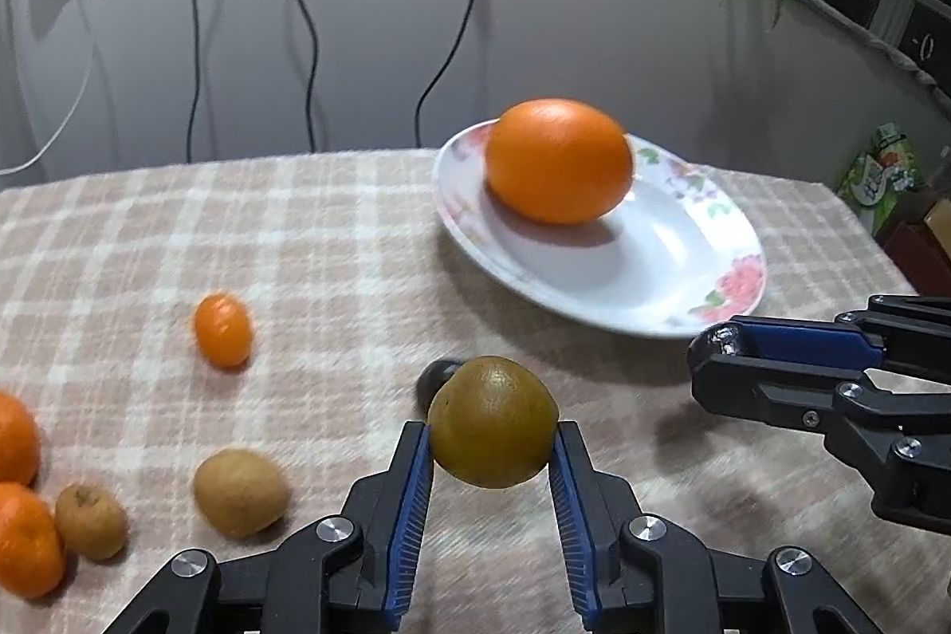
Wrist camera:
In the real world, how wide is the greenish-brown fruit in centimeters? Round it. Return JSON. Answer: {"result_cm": 3}
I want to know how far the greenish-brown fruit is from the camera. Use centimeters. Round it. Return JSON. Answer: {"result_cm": 11}
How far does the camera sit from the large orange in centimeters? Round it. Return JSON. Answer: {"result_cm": 22}
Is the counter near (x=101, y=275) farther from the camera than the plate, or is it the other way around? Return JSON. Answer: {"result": "plate"}
